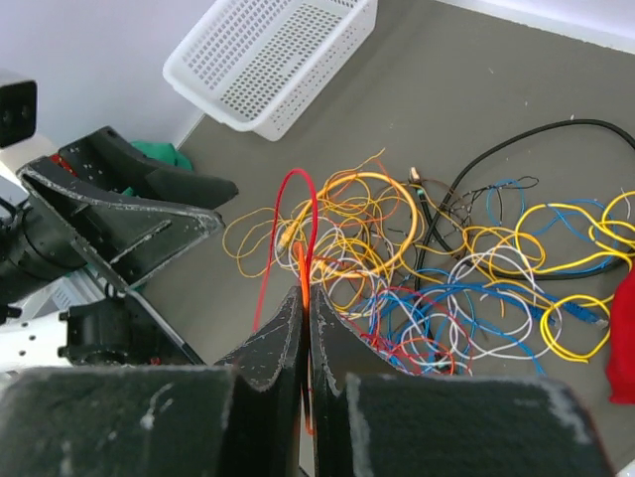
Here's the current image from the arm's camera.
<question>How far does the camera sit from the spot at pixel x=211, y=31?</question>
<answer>0.695 m</answer>
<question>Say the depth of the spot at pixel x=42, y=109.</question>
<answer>0.614 m</answer>
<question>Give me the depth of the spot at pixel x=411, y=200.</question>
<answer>0.538 m</answer>
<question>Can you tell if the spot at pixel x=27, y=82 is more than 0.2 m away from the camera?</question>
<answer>Yes</answer>
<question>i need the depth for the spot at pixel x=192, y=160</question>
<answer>0.725 m</answer>
